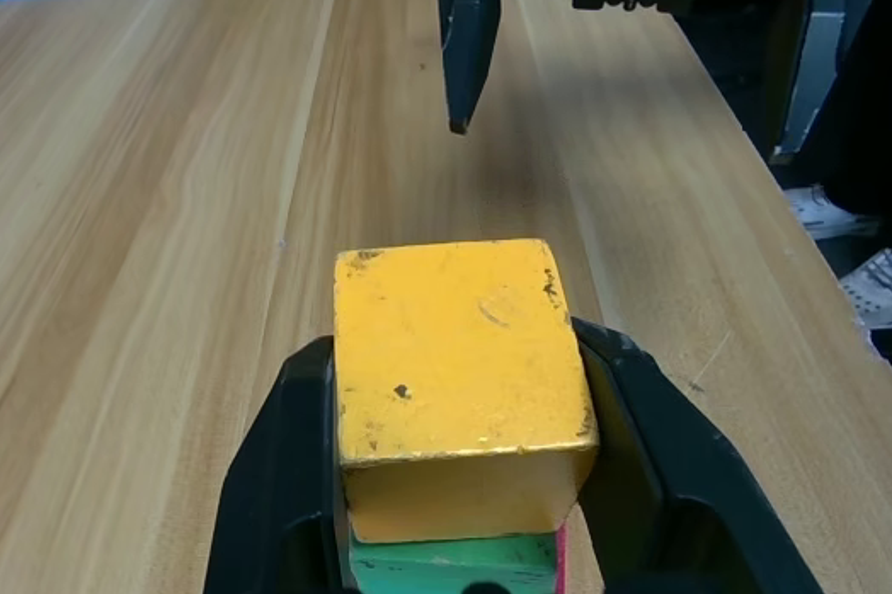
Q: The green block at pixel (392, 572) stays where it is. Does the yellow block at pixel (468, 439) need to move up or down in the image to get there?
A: Down
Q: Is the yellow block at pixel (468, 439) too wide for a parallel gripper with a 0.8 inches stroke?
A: Yep
